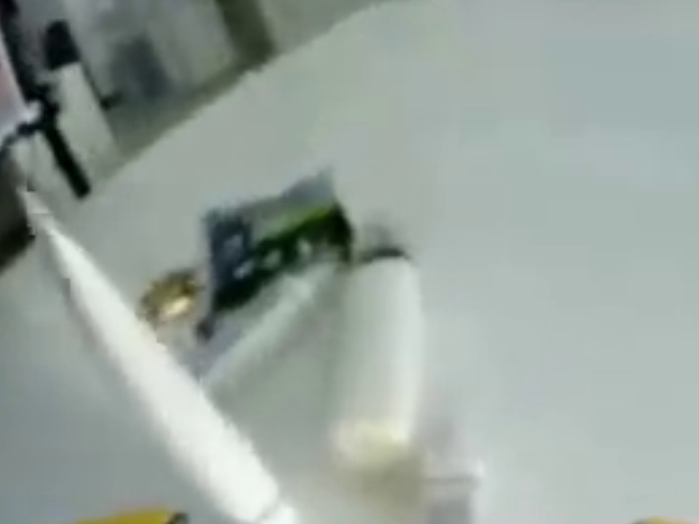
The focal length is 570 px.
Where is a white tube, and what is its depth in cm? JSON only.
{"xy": [381, 363], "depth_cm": 26.7}
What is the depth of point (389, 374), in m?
0.260
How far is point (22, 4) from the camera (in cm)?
352.1
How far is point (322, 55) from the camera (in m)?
0.862
